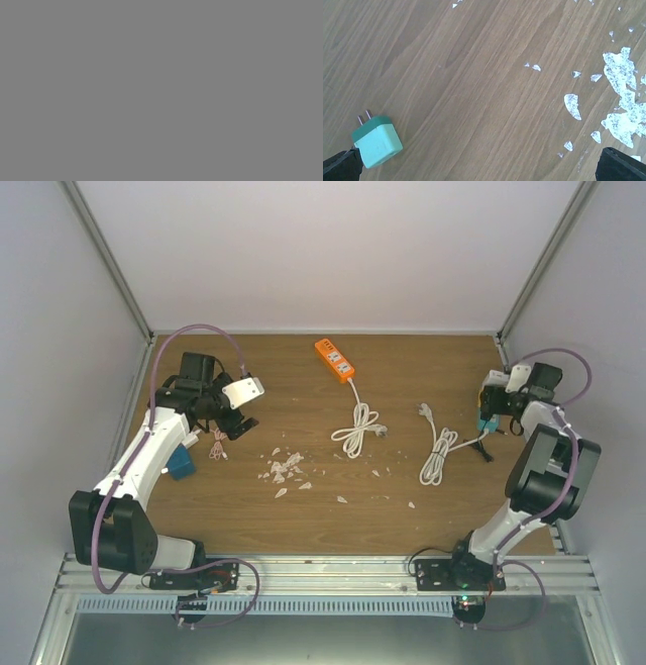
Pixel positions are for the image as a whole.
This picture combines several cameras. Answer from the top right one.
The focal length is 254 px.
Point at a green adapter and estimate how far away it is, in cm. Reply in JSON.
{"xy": [377, 140], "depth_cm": 27.1}
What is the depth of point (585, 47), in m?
0.255
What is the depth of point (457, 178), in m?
0.267
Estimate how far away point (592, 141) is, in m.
0.239
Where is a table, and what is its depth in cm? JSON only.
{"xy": [432, 47], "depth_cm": 30.2}
